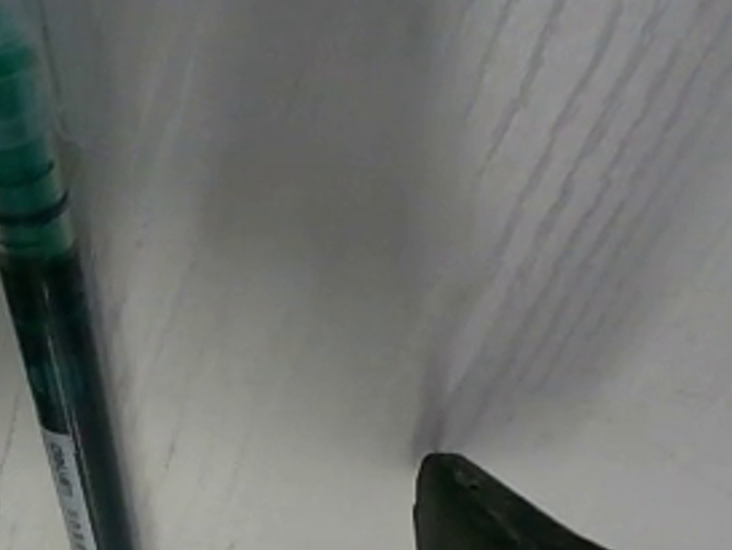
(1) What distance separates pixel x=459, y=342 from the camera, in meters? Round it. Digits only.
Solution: 0.14
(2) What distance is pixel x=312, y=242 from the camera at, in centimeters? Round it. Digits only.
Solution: 13
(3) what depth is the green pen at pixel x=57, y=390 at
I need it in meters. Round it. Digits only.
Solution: 0.13
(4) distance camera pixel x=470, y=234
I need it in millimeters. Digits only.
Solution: 130
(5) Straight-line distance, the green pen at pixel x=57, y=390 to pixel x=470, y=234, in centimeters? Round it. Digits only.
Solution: 5
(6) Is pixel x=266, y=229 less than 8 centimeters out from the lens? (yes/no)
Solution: no
